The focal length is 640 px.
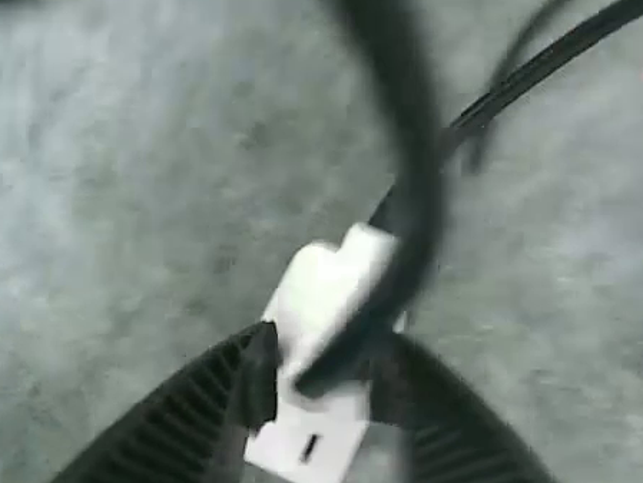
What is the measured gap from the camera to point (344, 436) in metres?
0.147

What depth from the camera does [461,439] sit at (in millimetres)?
96

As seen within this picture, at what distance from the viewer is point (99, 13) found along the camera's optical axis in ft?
0.479

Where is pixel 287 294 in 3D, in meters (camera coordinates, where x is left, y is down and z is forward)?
(0.008, 0.012, 0.145)

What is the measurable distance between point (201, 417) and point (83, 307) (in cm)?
6.4

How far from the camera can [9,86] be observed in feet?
0.487

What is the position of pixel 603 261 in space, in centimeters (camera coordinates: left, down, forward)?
(-6.3, 0.5, 14.4)

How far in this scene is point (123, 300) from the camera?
0.495 feet

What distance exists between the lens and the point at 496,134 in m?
0.143

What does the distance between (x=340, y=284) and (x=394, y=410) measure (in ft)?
0.142

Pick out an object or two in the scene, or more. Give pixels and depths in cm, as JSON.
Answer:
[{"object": "small white plastic connector block", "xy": [328, 274], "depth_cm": 14.3}]

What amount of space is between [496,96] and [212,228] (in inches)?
2.76

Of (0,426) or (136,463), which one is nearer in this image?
(136,463)

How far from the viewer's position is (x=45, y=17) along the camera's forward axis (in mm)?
147

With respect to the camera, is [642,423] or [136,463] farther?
[642,423]

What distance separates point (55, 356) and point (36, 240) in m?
0.027

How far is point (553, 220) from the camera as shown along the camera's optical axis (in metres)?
0.144
